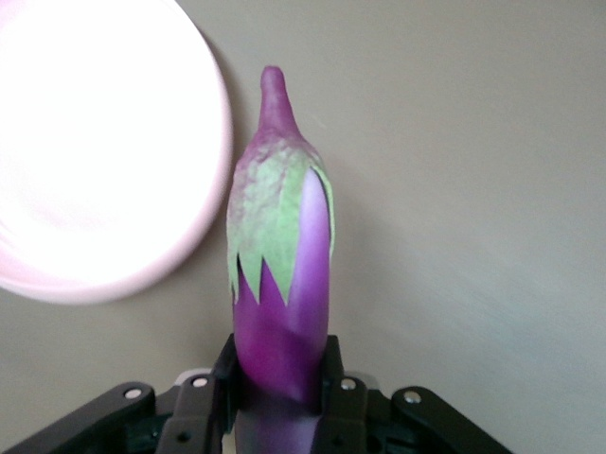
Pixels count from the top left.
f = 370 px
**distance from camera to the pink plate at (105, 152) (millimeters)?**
227

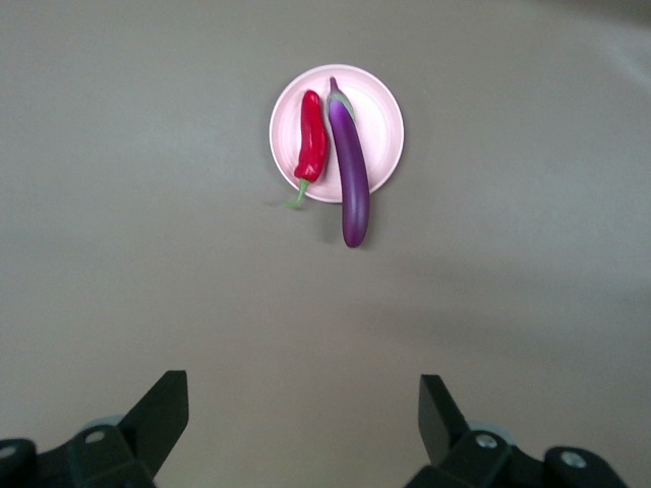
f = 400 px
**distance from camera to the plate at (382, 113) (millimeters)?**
590

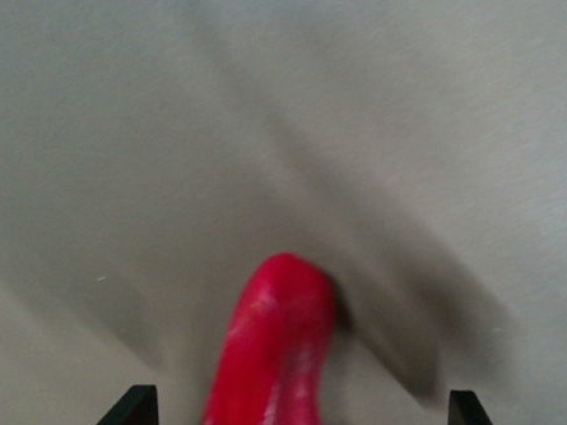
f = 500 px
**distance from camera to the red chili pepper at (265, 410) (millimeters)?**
132

